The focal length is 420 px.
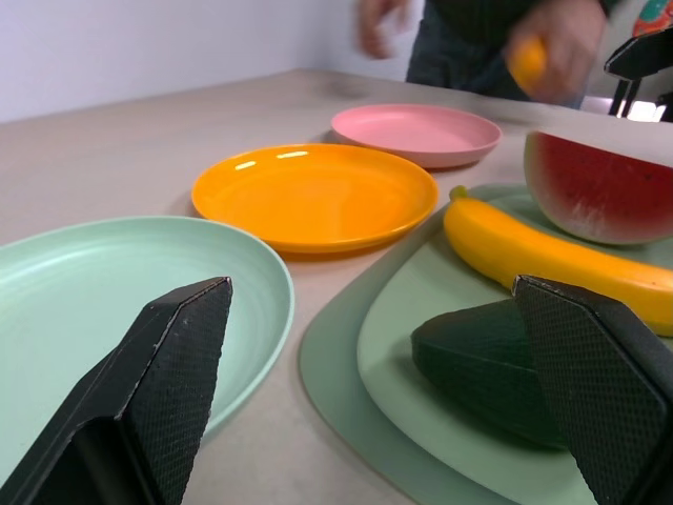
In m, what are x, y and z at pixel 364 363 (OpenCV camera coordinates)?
(0.013, 0.050, 0.193)

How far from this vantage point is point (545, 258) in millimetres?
221

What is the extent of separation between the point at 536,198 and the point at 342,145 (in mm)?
190

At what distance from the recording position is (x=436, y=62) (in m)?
0.859

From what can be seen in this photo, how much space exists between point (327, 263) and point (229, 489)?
15.0 centimetres

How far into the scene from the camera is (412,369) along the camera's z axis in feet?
0.623

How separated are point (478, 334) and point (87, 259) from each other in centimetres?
24.1

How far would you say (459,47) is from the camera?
0.827 meters

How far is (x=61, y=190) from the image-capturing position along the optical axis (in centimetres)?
37.1

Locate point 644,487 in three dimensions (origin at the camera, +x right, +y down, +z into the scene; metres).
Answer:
(0.046, 0.035, 0.061)

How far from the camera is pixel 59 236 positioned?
261mm

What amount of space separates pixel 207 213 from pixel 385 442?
21.0cm

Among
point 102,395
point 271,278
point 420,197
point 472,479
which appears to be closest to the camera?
point 102,395

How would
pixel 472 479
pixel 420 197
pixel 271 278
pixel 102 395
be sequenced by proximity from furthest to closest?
pixel 420 197 → pixel 271 278 → pixel 472 479 → pixel 102 395

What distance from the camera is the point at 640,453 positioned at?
0.060 m

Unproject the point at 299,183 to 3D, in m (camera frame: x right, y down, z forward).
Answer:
(-0.034, -0.066, 0.377)

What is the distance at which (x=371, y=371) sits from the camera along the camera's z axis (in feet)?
0.618

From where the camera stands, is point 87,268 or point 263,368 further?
point 87,268

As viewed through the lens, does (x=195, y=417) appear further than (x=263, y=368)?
No

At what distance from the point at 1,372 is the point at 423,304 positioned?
0.696ft

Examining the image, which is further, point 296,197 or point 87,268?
point 296,197

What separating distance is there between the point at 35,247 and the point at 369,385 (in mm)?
222

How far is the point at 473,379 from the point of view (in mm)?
150
